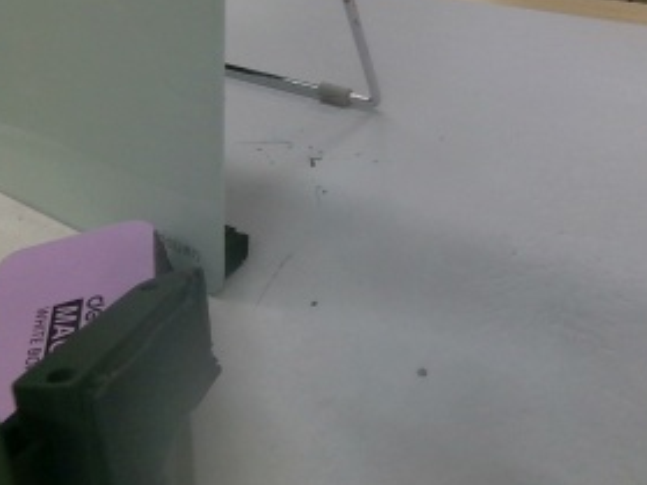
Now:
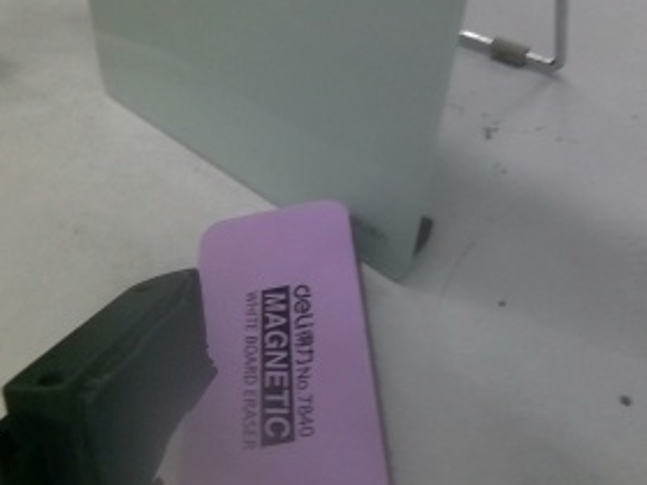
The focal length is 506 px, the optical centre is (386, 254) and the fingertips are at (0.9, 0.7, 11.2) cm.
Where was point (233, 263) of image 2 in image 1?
[27, 285]
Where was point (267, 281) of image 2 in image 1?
[61, 297]
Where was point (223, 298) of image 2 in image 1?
[12, 317]
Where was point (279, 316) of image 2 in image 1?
[68, 327]
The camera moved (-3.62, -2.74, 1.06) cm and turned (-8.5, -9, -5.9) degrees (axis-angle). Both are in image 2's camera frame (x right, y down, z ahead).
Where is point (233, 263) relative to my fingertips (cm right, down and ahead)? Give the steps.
In image 1: (27, 285)
Lens distortion: small
With the camera's turn undone = (27, 285) rotated by (8.5, 9, 5.9) degrees = (136, 180)
Parallax in x = 136 − 233 = -97 px
Pixels from centre = 136 − 386 = -250 px
Depth = (focal length × move right − pixels from centre × move ahead) ÷ parallax = (506 × (-3.62) − (-250) × 1.06) ÷ (-97) = (-1831.72 − (-265)) ÷ (-97) = -1566.72 ÷ (-97) = 16.2 cm
Right of the camera = (x − centre x) × depth ÷ focal length = (233 − 386) × 16.2 ÷ 506 = -4.9 cm
Down from the camera = (y − centre y) × depth ÷ focal length = (263 − 254) × 16.2 ÷ 506 = 0.3 cm
Offset = (right, down, depth) − fingertips = (-4.9, 0.3, 16.2) − (0.9, 0.7, 11.2) = (-5.8, -0.4, 5.0) cm
Between the fingers? no
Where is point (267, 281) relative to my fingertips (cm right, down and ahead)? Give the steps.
In image 1: (61, 297)
Lens distortion: small
With the camera's turn undone = (61, 297) rotated by (8.5, 9, 5.9) degrees = (164, 194)
Parallax in x = 164 − 267 = -103 px
Pixels from centre = 164 − 386 = -222 px
Depth = (focal length × move right − pixels from centre × move ahead) ÷ parallax = (506 × (-3.62) − (-222) × 1.06) ÷ (-103) = (-1831.72 − (-235.32)) ÷ (-103) = -1596.4 ÷ (-103) = 15.5 cm
Right of the camera = (x − centre x) × depth ÷ focal length = (267 − 386) × 15.5 ÷ 506 = -3.6 cm
Down from the camera = (y − centre y) × depth ÷ focal length = (281 − 254) × 15.5 ÷ 506 = 0.8 cm
Offset = (right, down, depth) − fingertips = (-3.6, 0.8, 15.5) − (0.9, 0.7, 11.2) = (-4.5, 0.1, 4.3) cm
Between the fingers? no
